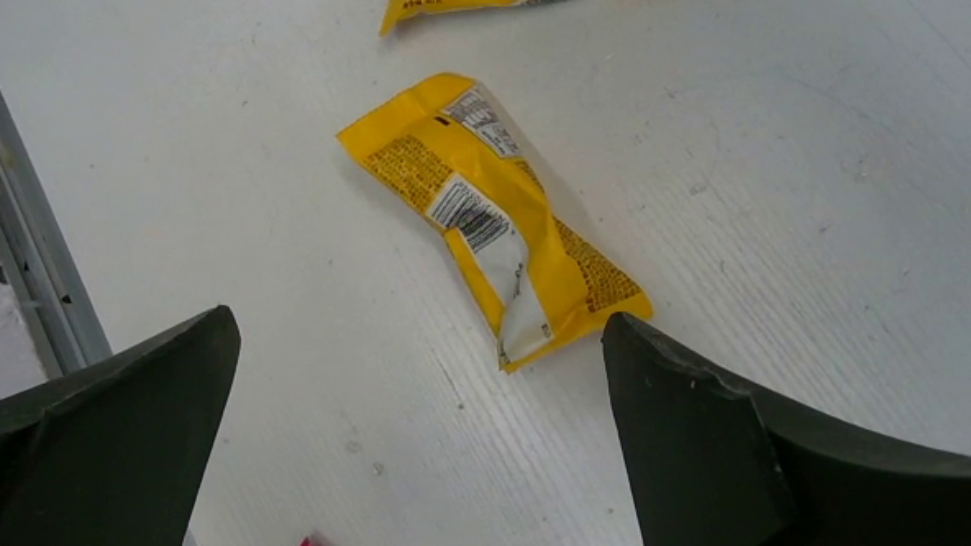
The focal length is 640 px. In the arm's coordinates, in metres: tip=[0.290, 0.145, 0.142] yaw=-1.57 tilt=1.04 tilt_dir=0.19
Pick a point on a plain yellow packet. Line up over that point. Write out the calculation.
Plain yellow packet: at (496, 222)
Spot straight below the gripper: (505, 330)
Gap right in the image ~ -0.006 m
Gap up in the image ~ 0.042 m
Image right, in the arm's axes = (cos(yaw), sin(yaw)) = (cos(-1.57), sin(-1.57)) = (0.001, -1.000)
Image up, in the arm's axes = (-sin(yaw), cos(yaw)) = (1.000, 0.001)
Move = gap right * image right + gap up * image up = -0.006 * (0.001, -1.000) + 0.042 * (1.000, 0.001) = (0.042, 0.006) m
New position = tip + move = (0.290, 0.145) + (0.042, 0.006) = (0.332, 0.151) m
Distance to move = sqrt(0.042**2 + 0.006**2) = 0.042 m
Lined up before moving (within 0.02 m)? 0.042 >= 0.02, so no
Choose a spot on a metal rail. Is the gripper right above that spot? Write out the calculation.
Metal rail: at (10, 230)
Spot straight below the gripper: (505, 330)
Gap right in the image ~ -0.305 m
Gap up in the image ~ 0.056 m
Image right, in the arm's axes = (cos(yaw), sin(yaw)) = (cos(-1.57), sin(-1.57)) = (0.001, -1.000)
Image up, in the arm's axes = (-sin(yaw), cos(yaw)) = (1.000, 0.001)
Move = gap right * image right + gap up * image up = -0.305 * (0.001, -1.000) + 0.056 * (1.000, 0.001) = (0.056, 0.305) m
New position = tip + move = (0.290, 0.145) + (0.056, 0.305) = (0.346, 0.450) m
Distance to move = sqrt(0.056**2 + 0.305**2) = 0.310 m
Lined up (within 0.02 m)? 0.310 >= 0.02, so no
